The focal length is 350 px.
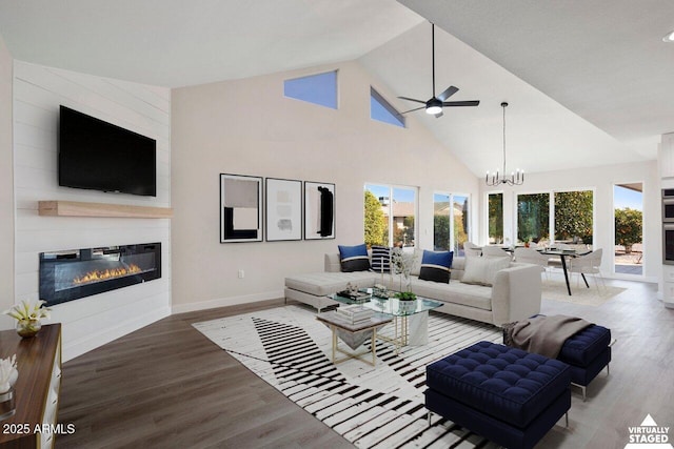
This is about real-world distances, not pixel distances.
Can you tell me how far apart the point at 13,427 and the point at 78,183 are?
8.60 ft

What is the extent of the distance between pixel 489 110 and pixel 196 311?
6.48m

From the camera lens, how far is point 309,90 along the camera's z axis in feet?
21.2

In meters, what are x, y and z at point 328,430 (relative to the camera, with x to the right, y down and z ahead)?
(-0.06, 1.30, 2.23)

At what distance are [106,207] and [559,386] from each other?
13.6 ft

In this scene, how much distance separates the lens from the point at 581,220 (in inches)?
332

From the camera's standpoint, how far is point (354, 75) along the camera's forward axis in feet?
23.4

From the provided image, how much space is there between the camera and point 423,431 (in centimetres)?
221

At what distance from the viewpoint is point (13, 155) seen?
293cm

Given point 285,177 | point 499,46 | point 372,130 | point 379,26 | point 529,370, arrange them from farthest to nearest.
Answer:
point 372,130, point 285,177, point 379,26, point 499,46, point 529,370

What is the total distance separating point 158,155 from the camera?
15.3 feet

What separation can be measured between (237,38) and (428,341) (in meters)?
3.69

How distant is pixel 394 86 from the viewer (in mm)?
7570

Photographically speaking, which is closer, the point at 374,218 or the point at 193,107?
the point at 193,107

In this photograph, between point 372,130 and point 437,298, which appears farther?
point 372,130

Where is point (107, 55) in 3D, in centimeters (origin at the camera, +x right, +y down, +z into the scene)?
(-207, -153, 320)

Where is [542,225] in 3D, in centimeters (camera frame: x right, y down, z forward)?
(526, 3, 904)

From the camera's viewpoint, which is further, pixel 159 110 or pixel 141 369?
pixel 159 110

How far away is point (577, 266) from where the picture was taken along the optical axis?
20.8 ft

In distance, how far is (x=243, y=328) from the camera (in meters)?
4.29

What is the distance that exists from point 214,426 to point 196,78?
12.8 feet

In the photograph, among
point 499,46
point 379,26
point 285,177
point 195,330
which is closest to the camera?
point 499,46

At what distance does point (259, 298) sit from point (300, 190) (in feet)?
6.42
